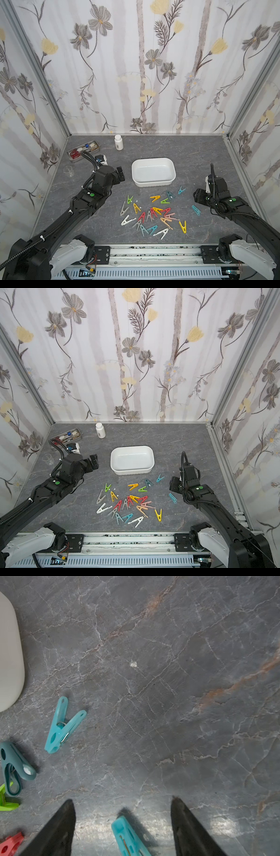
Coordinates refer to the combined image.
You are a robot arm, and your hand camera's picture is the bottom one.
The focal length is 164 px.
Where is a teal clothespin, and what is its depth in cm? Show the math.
Position in the image: (131, 842)
Endpoints: (121, 853), (140, 840)
Size in pixels = √((140 - 121)² + (853 - 840)²) = 23 px
Actual size ≈ 2.1 cm
Distance from the camera = focal length · actual size / size in pixels = 164 · 2.1 / 23 = 15.0 cm
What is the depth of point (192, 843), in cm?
7.2
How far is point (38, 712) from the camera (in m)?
0.19
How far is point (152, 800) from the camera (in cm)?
14.6
